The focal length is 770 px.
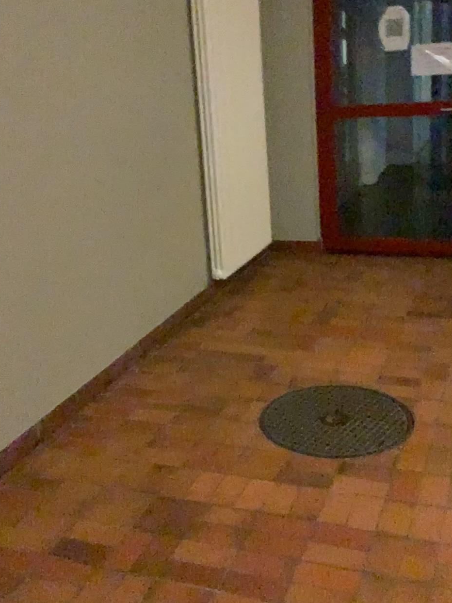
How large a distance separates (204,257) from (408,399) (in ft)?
5.95

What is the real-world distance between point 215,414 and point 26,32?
1827 millimetres

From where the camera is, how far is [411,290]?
4.84 m

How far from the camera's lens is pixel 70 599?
2415 mm

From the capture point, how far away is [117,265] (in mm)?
3966

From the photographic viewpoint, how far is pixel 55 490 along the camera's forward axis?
9.77 ft

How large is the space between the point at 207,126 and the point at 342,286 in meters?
1.33

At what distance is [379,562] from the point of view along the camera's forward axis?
2.46 meters

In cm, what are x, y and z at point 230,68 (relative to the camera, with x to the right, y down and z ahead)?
(3, -148, 481)

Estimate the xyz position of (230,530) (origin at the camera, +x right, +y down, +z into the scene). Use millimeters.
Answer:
(13, 769, 2683)

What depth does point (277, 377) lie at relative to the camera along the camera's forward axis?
151 inches

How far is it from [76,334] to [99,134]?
97 centimetres

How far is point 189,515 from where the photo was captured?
109 inches

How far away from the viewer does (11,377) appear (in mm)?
3202

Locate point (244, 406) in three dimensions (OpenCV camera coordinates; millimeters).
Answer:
(84, 474, 3555)

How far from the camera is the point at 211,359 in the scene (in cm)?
408

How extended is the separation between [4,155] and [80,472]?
128cm
